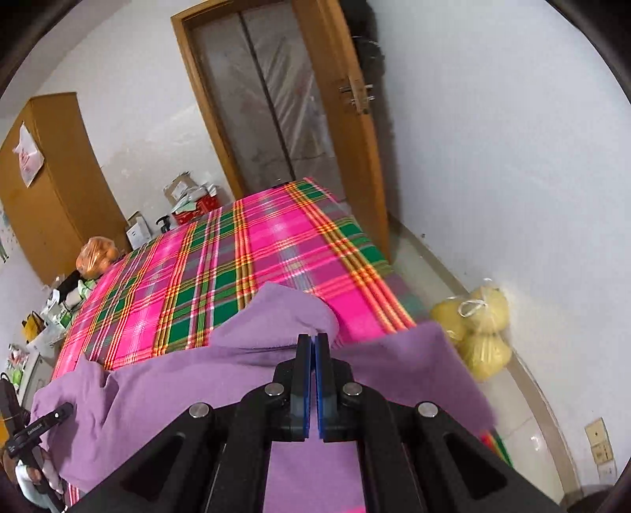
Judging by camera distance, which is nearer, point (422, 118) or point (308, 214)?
point (308, 214)

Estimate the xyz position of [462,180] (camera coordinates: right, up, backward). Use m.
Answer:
(0.546, 0.353, -0.712)

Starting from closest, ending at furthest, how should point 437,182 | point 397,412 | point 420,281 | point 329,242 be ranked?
1. point 397,412
2. point 329,242
3. point 437,182
4. point 420,281

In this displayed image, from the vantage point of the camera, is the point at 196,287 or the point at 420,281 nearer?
the point at 196,287

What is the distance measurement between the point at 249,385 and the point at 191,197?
4.858ft

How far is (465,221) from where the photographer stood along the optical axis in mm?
786

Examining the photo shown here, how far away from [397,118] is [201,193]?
4.008 feet

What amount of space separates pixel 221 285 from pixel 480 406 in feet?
1.105

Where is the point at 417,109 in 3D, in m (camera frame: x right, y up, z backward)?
(0.436, 0.705, -0.769)

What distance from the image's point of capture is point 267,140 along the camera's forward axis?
64.82 inches

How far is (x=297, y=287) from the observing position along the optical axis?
0.286 m

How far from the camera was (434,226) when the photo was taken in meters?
1.051

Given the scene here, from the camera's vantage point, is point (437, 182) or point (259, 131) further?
point (259, 131)

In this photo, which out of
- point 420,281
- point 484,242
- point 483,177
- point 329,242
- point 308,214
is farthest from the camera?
point 420,281

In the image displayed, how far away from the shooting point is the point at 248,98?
1405mm

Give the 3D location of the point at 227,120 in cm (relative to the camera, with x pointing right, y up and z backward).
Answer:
(-64.7, 118.9, -146.5)

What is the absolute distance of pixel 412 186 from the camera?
3.663 feet

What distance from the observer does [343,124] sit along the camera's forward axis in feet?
3.660

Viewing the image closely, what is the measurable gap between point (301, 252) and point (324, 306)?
137 mm

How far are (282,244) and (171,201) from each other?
1.452 meters

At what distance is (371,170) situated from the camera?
3.030ft

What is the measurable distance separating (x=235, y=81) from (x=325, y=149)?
3.071 ft

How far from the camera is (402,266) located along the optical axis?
1262 mm
